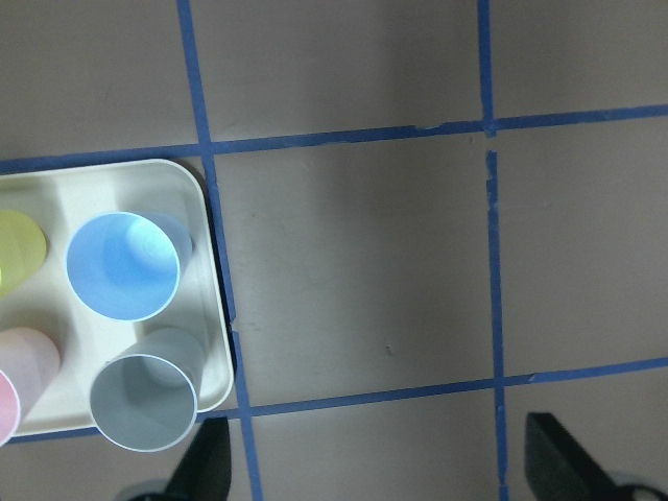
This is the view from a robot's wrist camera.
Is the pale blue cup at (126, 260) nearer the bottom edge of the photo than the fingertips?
no
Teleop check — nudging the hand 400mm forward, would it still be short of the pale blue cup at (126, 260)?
no
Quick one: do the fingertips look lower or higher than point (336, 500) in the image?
higher
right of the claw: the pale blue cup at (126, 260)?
no
